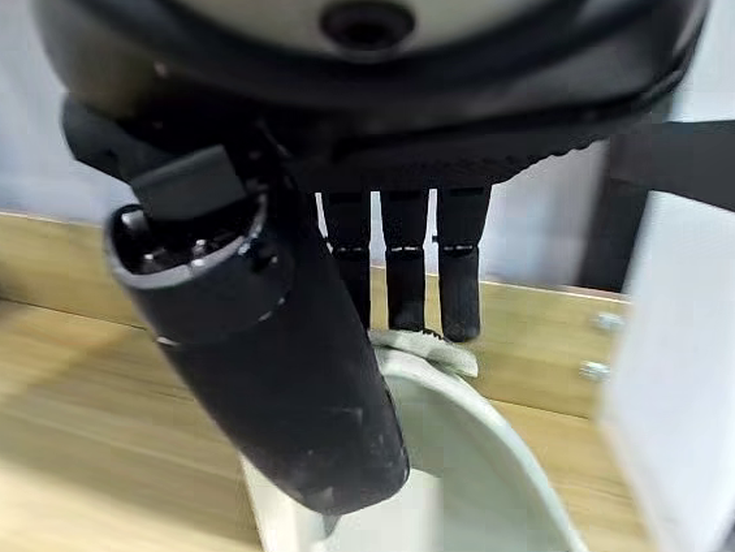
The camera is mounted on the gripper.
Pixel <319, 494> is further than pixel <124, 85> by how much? 3.2 cm
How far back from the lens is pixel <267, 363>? 6.1 cm
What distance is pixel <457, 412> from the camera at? 12.9 cm
